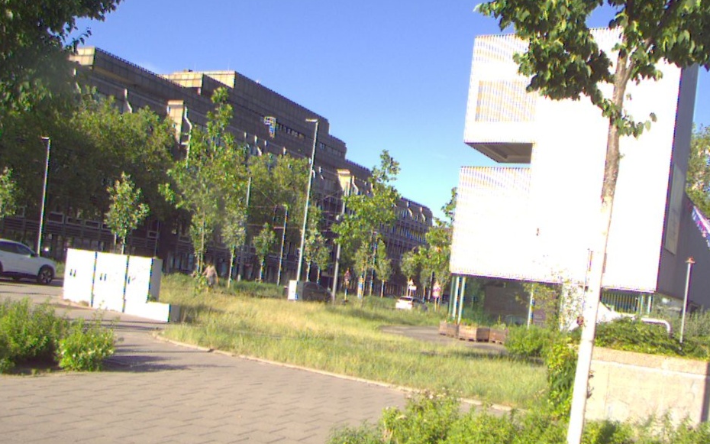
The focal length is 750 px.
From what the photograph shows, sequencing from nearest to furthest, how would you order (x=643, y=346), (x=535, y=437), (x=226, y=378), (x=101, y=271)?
(x=535, y=437)
(x=226, y=378)
(x=643, y=346)
(x=101, y=271)

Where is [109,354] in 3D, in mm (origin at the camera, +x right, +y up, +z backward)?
(-2813, -1481, -8642)

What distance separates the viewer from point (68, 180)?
234 feet

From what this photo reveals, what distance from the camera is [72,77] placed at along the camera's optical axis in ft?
31.0

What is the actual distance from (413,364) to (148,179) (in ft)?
235

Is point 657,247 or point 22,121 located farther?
point 657,247

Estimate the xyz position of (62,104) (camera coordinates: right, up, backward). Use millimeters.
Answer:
(-3506, 1328, -9370)

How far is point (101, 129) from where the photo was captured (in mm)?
71180

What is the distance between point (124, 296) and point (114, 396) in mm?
12420

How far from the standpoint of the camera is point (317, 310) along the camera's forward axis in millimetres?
31661

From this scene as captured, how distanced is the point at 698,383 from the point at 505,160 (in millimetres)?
31758

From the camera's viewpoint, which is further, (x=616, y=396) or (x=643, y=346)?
(x=643, y=346)

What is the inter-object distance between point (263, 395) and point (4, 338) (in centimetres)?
295

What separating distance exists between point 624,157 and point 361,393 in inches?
200

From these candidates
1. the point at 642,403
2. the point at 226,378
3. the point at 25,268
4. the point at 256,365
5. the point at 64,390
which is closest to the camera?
the point at 64,390

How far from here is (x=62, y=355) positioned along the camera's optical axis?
8391 millimetres

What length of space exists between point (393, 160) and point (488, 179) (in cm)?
554

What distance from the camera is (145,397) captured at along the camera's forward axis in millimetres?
7499

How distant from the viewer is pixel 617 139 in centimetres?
532

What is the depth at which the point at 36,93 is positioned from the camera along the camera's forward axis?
30.2ft

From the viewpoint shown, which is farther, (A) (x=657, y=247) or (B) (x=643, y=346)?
(A) (x=657, y=247)

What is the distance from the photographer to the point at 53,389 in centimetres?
742

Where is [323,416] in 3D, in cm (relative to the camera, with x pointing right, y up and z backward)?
(-32, -190, -749)
